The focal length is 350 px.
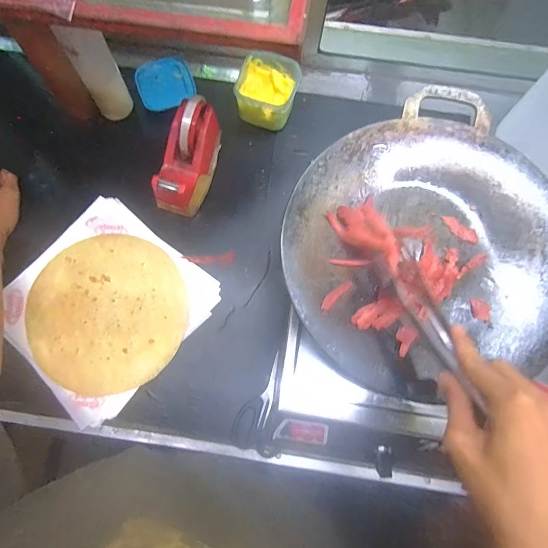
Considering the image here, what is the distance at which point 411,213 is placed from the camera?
445 millimetres

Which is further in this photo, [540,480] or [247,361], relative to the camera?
[247,361]

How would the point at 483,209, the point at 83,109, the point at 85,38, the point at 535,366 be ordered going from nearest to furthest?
1. the point at 535,366
2. the point at 483,209
3. the point at 85,38
4. the point at 83,109

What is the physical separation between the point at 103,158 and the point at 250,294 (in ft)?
1.275

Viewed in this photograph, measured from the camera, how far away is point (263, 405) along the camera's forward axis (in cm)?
51.0

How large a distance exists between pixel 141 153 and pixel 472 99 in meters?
0.560

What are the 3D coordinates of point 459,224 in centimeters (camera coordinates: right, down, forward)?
(22.6, -6.0, 44.4)

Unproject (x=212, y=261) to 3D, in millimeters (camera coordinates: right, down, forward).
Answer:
(-101, -20, 560)

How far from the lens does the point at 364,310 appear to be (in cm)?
40.2

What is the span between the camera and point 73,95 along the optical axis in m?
0.542

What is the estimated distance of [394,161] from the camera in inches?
17.82

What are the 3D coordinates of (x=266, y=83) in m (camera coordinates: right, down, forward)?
(-0.015, -0.333, 0.617)

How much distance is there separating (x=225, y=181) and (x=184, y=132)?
0.118 meters

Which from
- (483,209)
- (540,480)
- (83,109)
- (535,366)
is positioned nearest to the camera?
(540,480)

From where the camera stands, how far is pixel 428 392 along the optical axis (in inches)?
15.64

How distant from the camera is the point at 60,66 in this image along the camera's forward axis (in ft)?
1.651

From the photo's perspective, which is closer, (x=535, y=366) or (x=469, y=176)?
(x=535, y=366)

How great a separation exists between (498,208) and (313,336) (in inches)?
10.88

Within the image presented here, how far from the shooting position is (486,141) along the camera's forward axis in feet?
1.492

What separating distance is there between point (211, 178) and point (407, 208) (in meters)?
0.316

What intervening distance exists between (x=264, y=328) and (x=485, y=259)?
30.6 cm

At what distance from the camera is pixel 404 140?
0.454m
